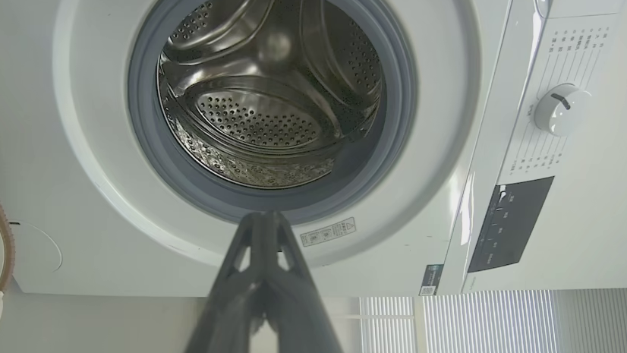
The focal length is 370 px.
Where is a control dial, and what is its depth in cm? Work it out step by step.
Pixel: (559, 111)
Opposite edges: (549, 132), (571, 84)
Apparent size = √((571 − 549)² + (132 − 84)²) = 53 px
Physical size ≈ 5.6 cm
Depth = focal length × physical size ÷ apparent size = 370 × 5.6 ÷ 53 = 39.1 cm
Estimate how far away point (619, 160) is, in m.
0.475
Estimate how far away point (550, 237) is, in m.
0.544
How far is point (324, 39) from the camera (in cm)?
73.8
